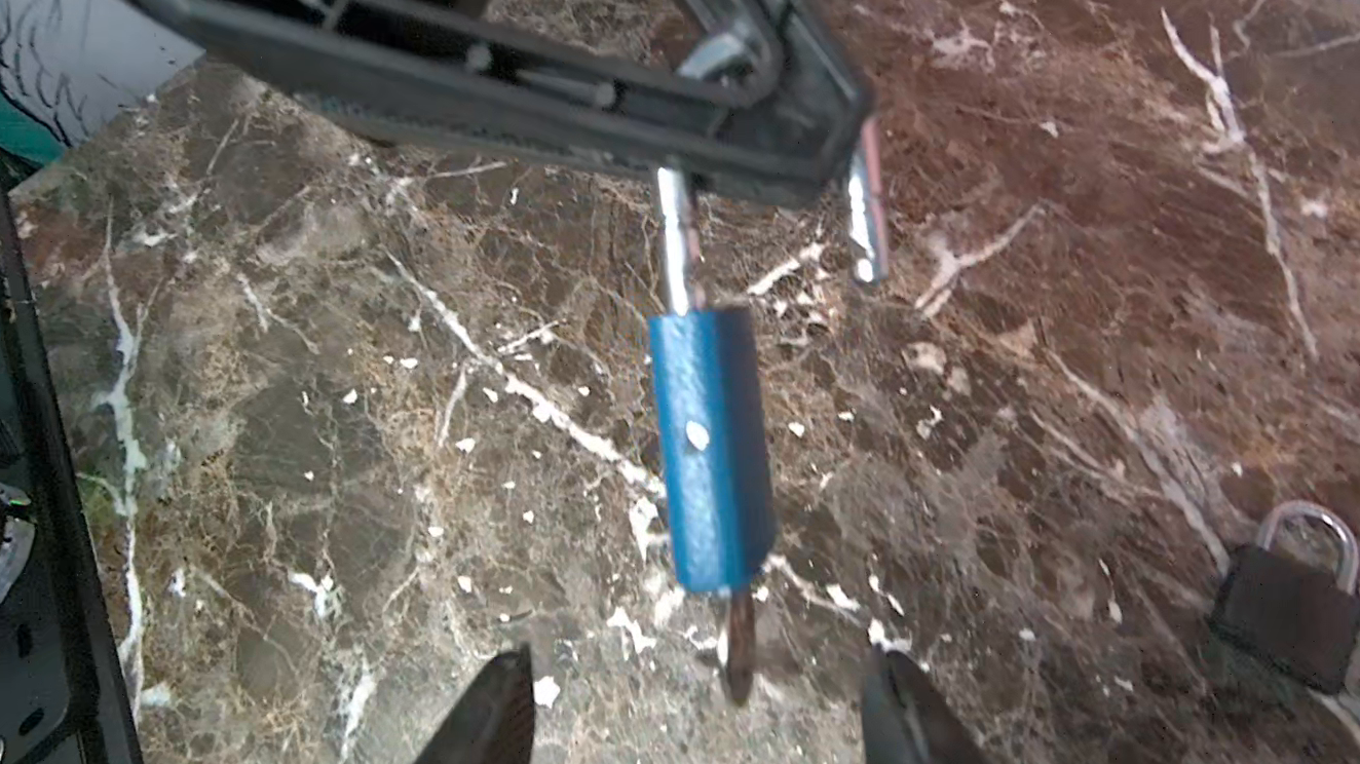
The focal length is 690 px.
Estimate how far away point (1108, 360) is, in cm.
26.4
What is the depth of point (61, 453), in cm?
35.4
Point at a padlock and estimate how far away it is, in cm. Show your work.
Pixel: (1285, 607)
Edge pixels: (1269, 664), (1334, 513)
Size in pixels = sqrt((1334 - 1269)^2 + (664 - 513)^2) = 164 px
Physical size: about 5.2 cm
Distance = focal length * physical size / size in pixels = 690 * 5.2 / 164 = 21.9 cm
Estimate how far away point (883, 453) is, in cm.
26.6
